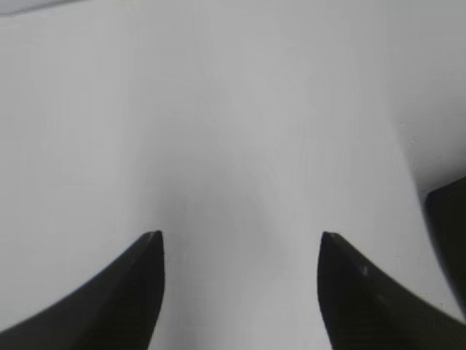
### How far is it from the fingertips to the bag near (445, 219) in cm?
roughly 24.2 centimeters

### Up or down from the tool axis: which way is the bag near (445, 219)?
down

